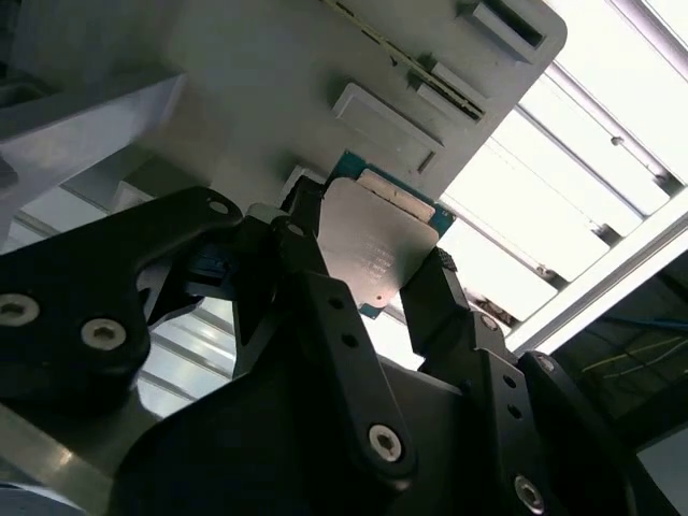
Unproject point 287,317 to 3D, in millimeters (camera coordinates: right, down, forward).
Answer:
(-12, 13, 91)

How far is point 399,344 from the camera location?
0.30 metres

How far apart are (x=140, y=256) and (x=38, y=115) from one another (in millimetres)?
72

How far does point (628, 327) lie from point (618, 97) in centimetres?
127.8

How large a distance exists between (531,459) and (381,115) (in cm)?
16.3

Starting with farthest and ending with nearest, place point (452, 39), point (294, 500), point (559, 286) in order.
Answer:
point (559, 286), point (452, 39), point (294, 500)

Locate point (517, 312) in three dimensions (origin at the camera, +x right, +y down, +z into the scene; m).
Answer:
(0.115, 0.038, 0.278)

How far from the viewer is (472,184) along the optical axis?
0.769ft

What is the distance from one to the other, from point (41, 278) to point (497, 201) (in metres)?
0.22

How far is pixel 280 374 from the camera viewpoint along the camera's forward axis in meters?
0.08

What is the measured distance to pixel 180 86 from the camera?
0.20 meters

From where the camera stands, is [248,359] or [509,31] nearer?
[248,359]

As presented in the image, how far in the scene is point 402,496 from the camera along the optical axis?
0.208 ft

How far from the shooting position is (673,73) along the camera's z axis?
0.20 metres

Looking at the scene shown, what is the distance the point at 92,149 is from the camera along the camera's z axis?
0.15 metres

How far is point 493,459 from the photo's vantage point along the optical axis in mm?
71

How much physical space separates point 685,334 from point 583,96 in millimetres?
1376

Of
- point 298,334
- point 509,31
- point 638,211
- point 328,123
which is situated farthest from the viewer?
point 638,211

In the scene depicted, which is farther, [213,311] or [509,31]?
[213,311]

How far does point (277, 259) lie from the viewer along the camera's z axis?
0.10 m

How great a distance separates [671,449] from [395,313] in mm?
1189

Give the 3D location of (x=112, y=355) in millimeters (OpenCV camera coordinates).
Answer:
(-33, 14, 61)
